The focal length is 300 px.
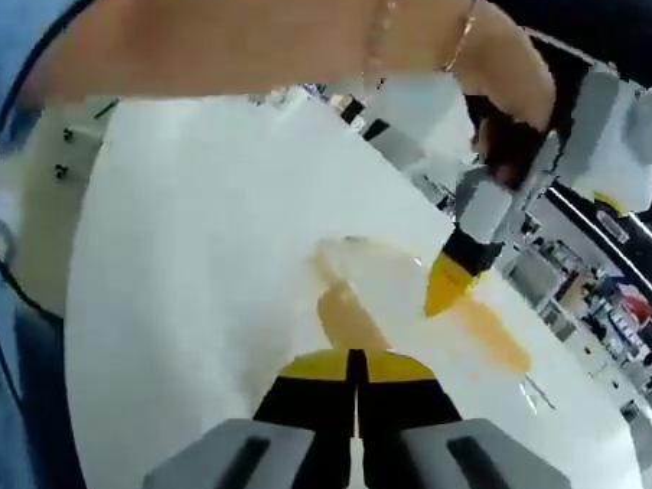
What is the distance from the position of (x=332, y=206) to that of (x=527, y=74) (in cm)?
38.4

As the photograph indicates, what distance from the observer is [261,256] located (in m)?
0.274

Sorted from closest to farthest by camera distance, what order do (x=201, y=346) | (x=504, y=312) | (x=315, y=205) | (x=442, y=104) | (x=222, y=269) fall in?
(x=201, y=346) → (x=222, y=269) → (x=315, y=205) → (x=504, y=312) → (x=442, y=104)

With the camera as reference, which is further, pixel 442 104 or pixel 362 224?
pixel 442 104

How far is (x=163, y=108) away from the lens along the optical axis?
1.293 ft

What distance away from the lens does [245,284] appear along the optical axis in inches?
9.12

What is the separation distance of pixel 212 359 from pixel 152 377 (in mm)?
41

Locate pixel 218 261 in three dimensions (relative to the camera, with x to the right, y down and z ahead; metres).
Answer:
(-0.086, 0.015, 0.234)

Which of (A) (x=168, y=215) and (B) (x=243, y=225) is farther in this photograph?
(B) (x=243, y=225)

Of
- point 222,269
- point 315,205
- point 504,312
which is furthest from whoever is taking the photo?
point 504,312

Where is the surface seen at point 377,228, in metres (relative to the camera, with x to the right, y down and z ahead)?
(0.087, -0.027, 0.512)

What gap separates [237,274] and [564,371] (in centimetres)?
66.5

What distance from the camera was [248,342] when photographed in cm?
19.0

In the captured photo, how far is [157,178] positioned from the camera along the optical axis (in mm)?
264

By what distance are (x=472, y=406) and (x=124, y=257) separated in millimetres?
321

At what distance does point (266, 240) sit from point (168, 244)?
107 millimetres

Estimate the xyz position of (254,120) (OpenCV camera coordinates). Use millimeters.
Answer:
(-169, -279, 643)

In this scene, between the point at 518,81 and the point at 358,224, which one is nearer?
the point at 518,81

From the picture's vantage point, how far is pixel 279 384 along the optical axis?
8.4 centimetres

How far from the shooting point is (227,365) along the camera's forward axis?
6.54 inches

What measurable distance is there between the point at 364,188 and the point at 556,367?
1.950 feet

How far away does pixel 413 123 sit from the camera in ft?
9.318

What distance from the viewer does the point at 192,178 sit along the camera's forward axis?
305mm
